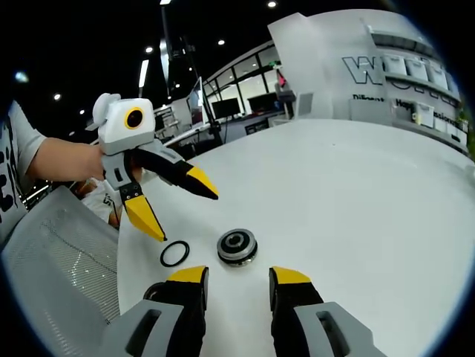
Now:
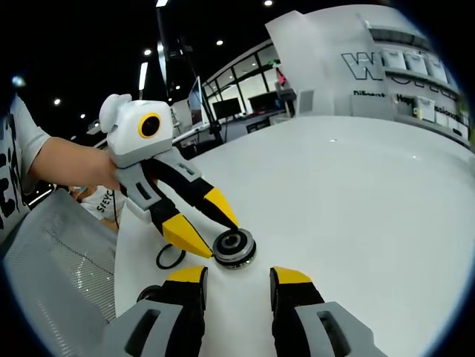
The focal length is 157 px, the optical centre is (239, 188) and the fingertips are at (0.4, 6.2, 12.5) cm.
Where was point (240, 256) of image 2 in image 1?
[242, 255]
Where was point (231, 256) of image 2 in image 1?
[233, 255]
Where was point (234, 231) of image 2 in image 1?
[238, 231]
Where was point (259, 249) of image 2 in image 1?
[260, 248]
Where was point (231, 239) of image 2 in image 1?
[235, 239]
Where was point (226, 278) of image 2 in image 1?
[229, 276]
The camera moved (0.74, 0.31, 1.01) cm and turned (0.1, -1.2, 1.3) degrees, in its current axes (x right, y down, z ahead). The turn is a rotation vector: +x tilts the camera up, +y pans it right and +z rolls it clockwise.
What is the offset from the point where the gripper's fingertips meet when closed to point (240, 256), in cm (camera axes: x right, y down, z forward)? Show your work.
Match in image 1: (242, 255)
Lens distortion: small
With the camera's turn undone = (242, 255) rotated by (-0.1, 1.2, -1.3) degrees = (247, 255)
Disparity in x = 247 - 240 = 7 px, too small to triangulate
Estimated depth ~ 13.0 cm
Right of the camera ~ 0.1 cm
Down from the camera ~ 6.0 cm
Offset = (right, down, depth) - fingertips = (0.1, 6.0, 13.0) - (0.4, 6.2, 12.5) = (-0.3, -0.2, 0.5) cm
Is that point where the fingertips would close? yes
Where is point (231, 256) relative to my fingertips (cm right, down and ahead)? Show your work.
Match in image 1: (233, 255)
Lens distortion: small
With the camera's turn undone = (233, 255) rotated by (-0.1, 1.2, -1.3) degrees = (238, 255)
Disparity in x = 238 - 231 = 7 px, too small to triangulate
Estimated depth ~ 13.1 cm
Right of the camera ~ -0.7 cm
Down from the camera ~ 6.1 cm
Offset = (right, down, depth) - fingertips = (-0.7, 6.1, 13.1) - (0.4, 6.2, 12.5) = (-1.1, -0.1, 0.6) cm
Is that point where the fingertips would close? maybe
